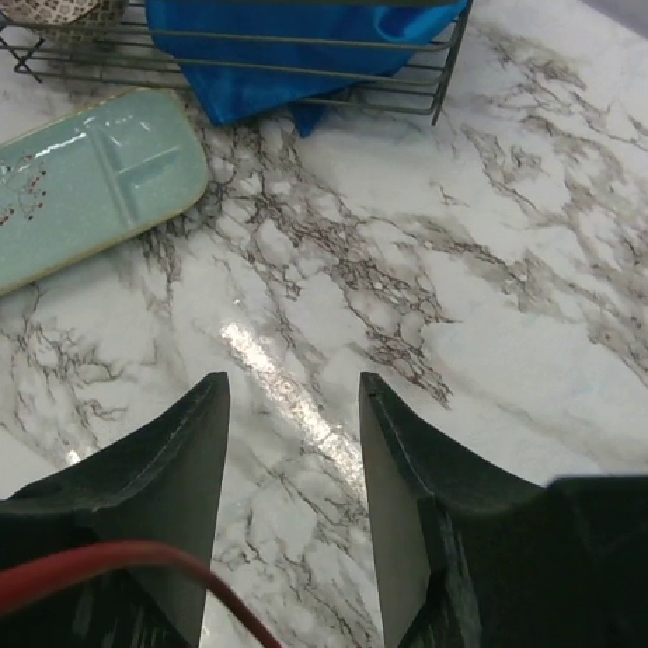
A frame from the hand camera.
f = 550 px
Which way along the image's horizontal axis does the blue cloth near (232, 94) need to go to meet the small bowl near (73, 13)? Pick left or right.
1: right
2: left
2: left
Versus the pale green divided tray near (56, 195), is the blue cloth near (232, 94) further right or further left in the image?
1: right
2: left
1: right
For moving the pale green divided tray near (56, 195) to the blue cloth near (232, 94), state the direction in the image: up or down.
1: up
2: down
1: up
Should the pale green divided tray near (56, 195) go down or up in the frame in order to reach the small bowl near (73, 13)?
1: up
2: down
1: up
